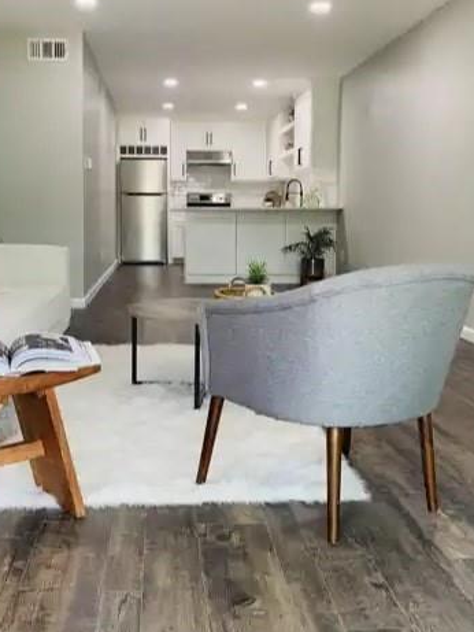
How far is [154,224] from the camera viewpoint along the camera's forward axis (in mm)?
11479

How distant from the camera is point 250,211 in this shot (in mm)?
7990

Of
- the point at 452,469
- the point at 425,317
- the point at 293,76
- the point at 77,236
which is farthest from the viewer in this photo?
the point at 293,76

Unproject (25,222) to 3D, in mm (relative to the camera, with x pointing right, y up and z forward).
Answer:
(-1845, 811, 6003)

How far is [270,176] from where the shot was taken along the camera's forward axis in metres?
11.0

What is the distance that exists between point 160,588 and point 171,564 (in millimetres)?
113

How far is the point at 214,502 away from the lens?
208 centimetres

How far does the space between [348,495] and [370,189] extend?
512 cm

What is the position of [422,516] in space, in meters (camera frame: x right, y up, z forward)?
(0.52, -0.56, 2.05)

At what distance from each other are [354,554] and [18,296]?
2.28m

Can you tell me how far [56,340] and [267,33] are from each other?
456 cm

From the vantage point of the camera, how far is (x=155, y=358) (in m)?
3.99

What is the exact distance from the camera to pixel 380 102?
647 cm

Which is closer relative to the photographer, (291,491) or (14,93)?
(291,491)

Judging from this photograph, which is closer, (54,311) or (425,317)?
(425,317)

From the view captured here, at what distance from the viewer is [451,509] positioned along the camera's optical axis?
2105 mm

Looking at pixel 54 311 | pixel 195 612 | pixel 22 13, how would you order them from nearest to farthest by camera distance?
pixel 195 612 < pixel 54 311 < pixel 22 13

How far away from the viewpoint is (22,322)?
2.99 metres

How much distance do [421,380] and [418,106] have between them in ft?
13.5

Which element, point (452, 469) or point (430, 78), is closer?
point (452, 469)

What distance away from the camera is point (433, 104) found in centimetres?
521

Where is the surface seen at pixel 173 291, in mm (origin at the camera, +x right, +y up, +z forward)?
(-674, 263, 7394)

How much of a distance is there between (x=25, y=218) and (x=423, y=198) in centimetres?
334
